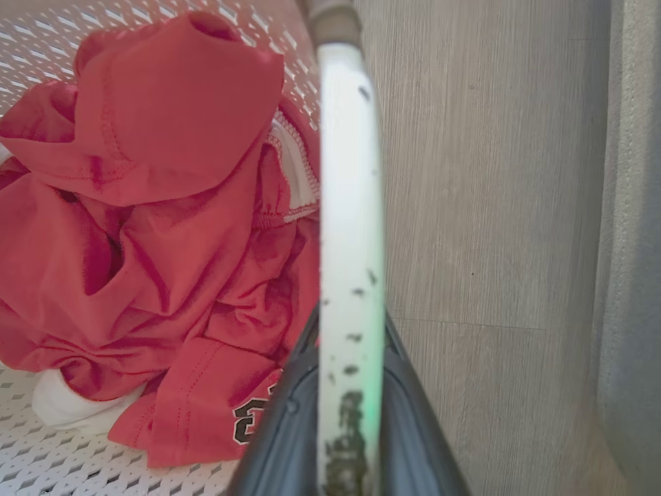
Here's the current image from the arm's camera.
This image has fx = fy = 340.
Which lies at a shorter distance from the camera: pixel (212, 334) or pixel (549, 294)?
pixel (212, 334)

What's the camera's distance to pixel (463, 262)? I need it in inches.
15.2 inches

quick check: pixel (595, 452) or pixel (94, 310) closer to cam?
pixel (94, 310)

